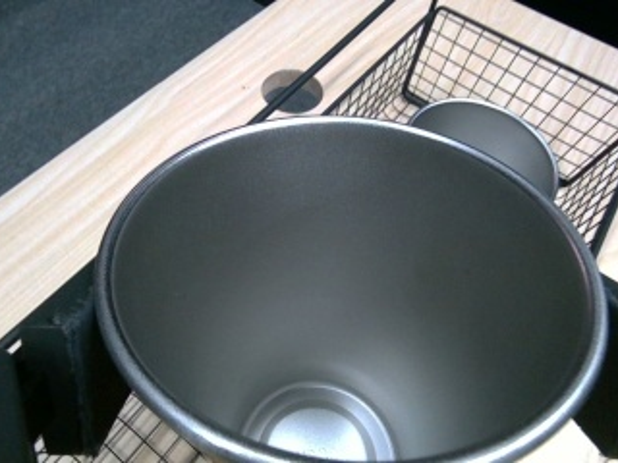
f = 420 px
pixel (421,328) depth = 10.7 cm
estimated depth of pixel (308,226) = 10.4 cm
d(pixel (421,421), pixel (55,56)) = 153.5 cm
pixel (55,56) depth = 125.9 cm
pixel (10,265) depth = 24.6 cm
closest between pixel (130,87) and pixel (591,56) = pixel (591,56)
